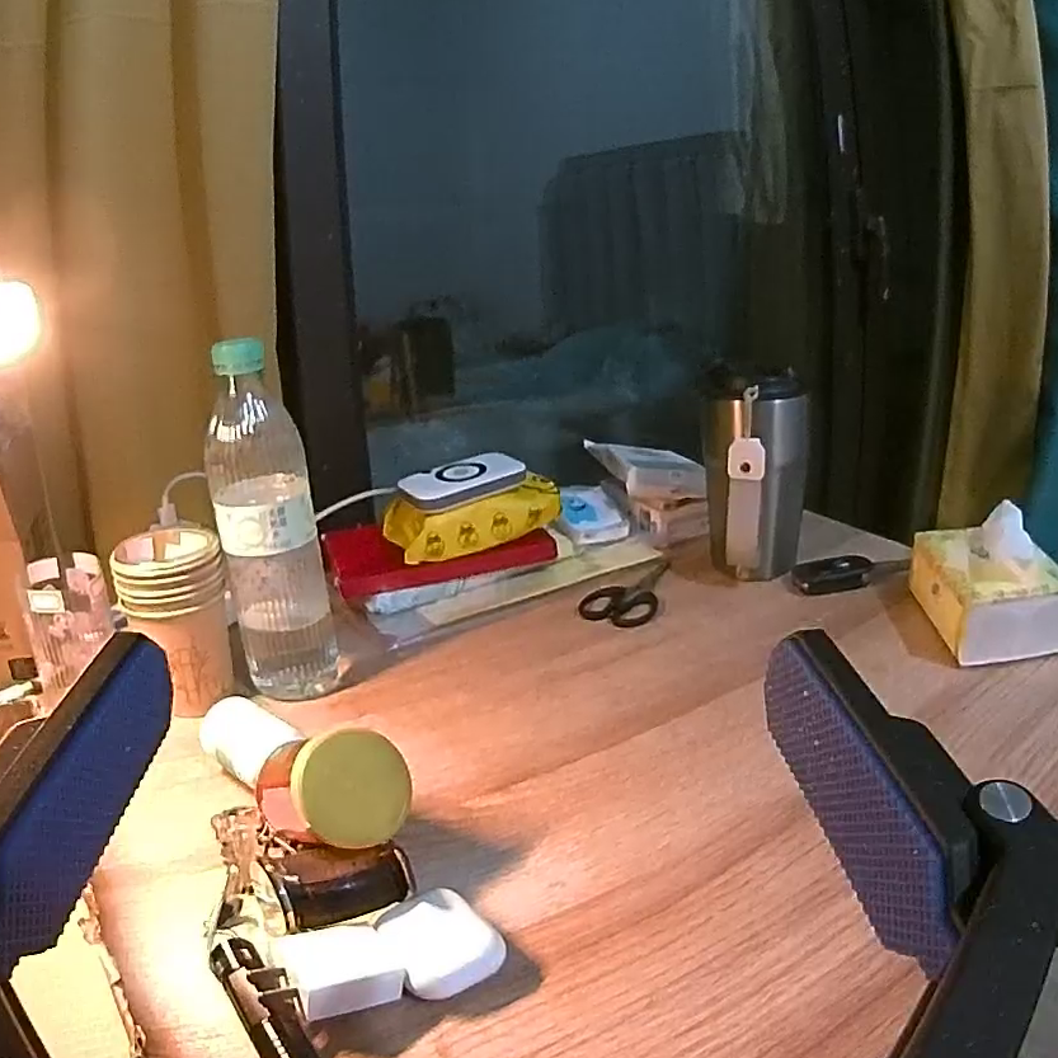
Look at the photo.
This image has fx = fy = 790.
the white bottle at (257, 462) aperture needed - 0.06 metres
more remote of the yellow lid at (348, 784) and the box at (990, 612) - The box
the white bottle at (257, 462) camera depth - 0.45 metres
